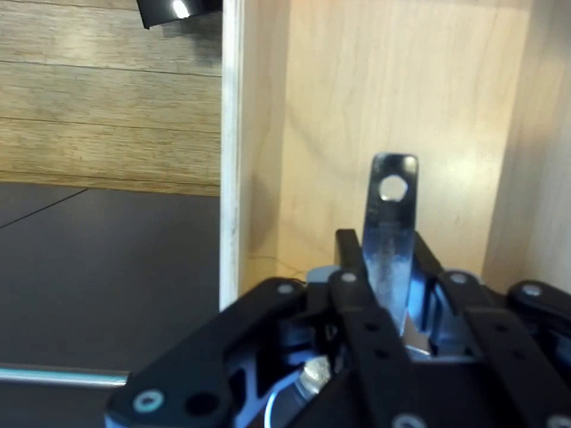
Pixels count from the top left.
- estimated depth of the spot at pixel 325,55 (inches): 13.5
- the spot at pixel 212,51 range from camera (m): 1.097
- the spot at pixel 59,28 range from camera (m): 1.102
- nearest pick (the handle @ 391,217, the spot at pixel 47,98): handle @ 391,217
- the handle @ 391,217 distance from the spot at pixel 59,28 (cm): 122.0
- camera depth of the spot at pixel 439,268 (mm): 136
